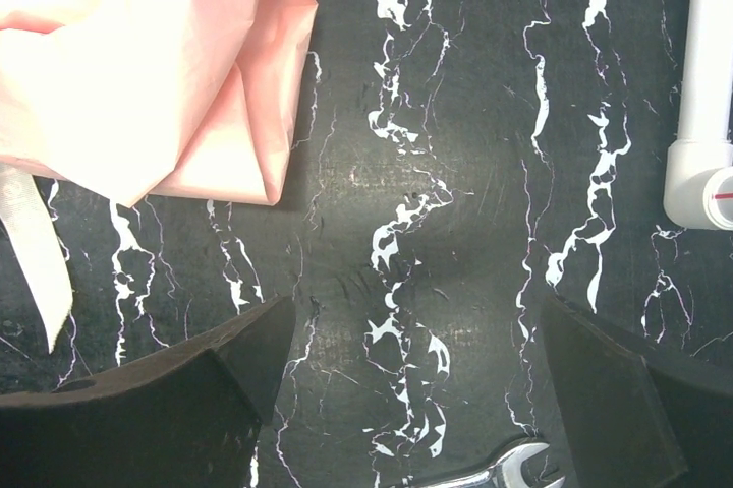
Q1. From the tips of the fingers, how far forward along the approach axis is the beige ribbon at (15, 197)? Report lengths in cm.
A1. The fingertips would draw level with the beige ribbon at (15, 197) after a forward move of 10.4 cm.

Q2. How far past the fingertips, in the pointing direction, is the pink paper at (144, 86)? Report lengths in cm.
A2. The fingertips would draw level with the pink paper at (144, 86) after a forward move of 9.1 cm.

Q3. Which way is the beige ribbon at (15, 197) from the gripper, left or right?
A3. Relative to my fingers, the beige ribbon at (15, 197) is on my left.

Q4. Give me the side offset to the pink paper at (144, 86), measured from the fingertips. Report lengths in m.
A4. The side-to-side move that centers the gripper on the pink paper at (144, 86) is 0.115 m to the left.

